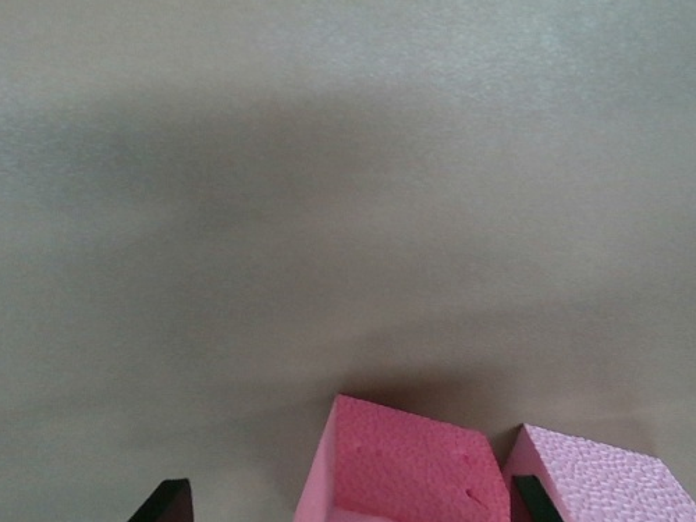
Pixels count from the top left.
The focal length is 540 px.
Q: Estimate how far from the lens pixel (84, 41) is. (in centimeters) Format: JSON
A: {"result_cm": 16}
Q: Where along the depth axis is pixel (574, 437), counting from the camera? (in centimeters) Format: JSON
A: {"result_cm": 20}
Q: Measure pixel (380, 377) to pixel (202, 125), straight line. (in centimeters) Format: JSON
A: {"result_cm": 10}
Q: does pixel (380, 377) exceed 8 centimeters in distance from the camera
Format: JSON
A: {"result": true}
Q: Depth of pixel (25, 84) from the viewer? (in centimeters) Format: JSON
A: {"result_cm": 17}
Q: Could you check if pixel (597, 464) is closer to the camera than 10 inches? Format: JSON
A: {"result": true}
